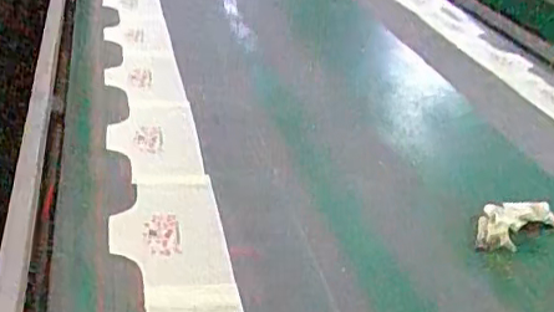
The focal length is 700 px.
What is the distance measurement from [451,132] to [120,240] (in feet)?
2.36

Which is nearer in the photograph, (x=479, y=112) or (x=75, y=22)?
(x=479, y=112)

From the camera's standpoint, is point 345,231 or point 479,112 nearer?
point 345,231

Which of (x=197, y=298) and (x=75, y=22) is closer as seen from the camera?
(x=197, y=298)

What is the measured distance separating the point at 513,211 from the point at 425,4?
1129mm

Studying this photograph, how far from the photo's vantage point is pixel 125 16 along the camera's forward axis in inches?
65.13

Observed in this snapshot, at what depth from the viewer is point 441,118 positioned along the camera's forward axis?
137.7 cm

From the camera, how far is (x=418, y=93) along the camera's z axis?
1419mm

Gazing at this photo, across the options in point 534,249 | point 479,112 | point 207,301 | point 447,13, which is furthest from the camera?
point 447,13

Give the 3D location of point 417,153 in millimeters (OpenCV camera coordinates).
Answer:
(272, -5, 1361)

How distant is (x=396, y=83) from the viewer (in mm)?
1458

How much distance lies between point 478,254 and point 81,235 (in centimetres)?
55.1

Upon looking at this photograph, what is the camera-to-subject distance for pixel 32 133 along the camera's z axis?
1.44m

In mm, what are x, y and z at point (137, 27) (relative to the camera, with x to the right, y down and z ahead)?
(-326, -300, 1625)

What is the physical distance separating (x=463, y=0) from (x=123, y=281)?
1531mm

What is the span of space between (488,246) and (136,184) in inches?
20.23

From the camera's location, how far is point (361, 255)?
1101mm

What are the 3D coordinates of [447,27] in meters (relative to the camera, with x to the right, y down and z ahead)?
(0.541, -0.407, 2.231)

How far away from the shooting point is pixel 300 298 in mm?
1055

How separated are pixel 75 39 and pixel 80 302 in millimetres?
858

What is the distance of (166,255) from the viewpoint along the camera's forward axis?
890 millimetres

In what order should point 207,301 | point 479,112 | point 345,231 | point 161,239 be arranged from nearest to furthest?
1. point 207,301
2. point 161,239
3. point 345,231
4. point 479,112

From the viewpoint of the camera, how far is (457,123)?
4.475ft
